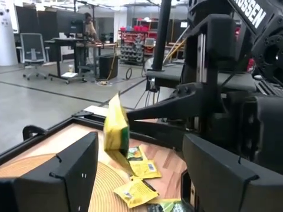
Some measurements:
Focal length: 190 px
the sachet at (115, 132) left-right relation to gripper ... left
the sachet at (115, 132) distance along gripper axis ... 0.011 m
